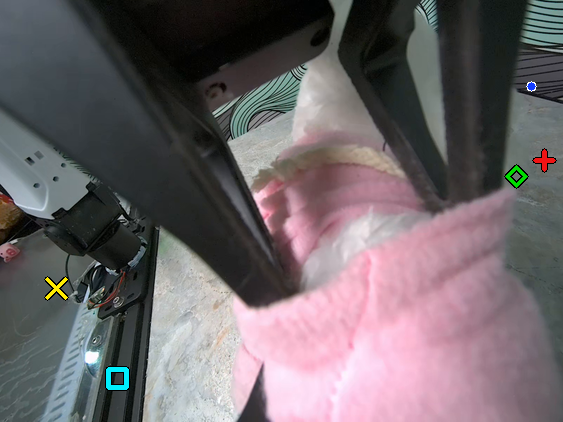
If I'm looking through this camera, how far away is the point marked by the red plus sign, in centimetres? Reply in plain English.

The distance between the lens and the point marked by the red plus sign is 29.3 centimeters.

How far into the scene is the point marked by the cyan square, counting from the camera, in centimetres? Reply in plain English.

The distance from the camera to the point marked by the cyan square is 31.5 centimeters.

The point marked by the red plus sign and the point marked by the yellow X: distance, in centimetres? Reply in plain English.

The distance separating the point marked by the red plus sign and the point marked by the yellow X is roughly 81.9 centimeters.

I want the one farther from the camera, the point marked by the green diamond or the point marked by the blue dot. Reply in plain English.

Of the point marked by the green diamond and the point marked by the blue dot, the more distant from the viewpoint is the point marked by the blue dot.

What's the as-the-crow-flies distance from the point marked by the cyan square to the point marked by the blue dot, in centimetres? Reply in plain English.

The estimated distance from the point marked by the blue dot to the point marked by the cyan square is 79.0 centimeters.

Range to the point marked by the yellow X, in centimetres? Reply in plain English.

The z-distance from the camera to the point marked by the yellow X is 48.0 centimeters.

